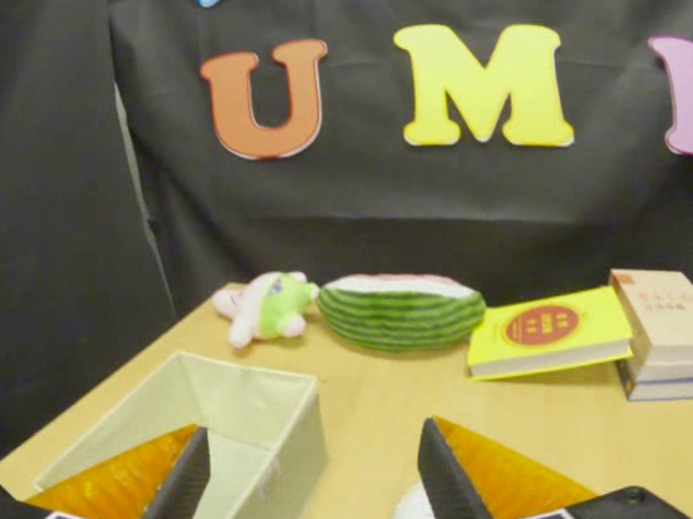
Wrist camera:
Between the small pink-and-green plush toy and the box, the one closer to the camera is the box.
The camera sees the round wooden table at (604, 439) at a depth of 41.5 centimeters.
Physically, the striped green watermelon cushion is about 28.7 centimeters in length.
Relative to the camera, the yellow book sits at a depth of 57.8 centimeters.
